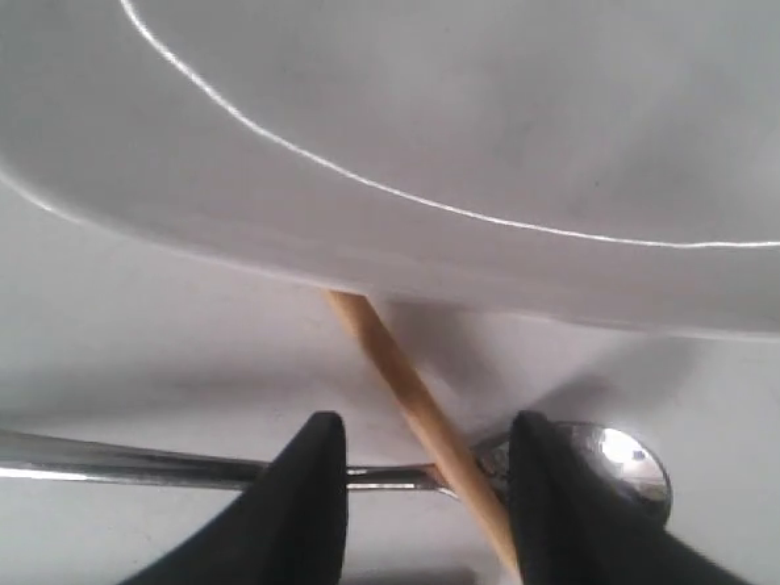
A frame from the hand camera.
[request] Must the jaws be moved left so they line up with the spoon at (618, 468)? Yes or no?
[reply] No
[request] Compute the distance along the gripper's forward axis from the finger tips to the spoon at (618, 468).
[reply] Approximately 2.9 cm
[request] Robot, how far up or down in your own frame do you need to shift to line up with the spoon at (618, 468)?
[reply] 2.3 cm down
